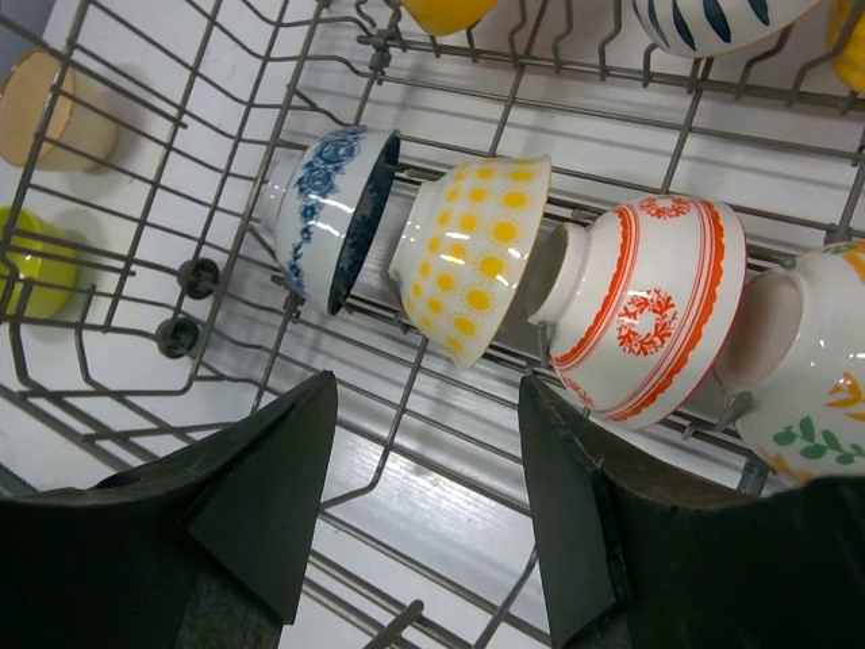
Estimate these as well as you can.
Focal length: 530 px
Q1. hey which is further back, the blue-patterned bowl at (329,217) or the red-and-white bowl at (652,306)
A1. The blue-patterned bowl.

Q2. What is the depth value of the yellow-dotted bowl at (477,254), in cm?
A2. Approx. 23.5 cm.

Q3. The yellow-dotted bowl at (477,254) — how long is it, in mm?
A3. Approx. 95 mm.

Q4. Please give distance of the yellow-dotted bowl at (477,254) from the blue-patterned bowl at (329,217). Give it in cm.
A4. Approx. 8.3 cm.

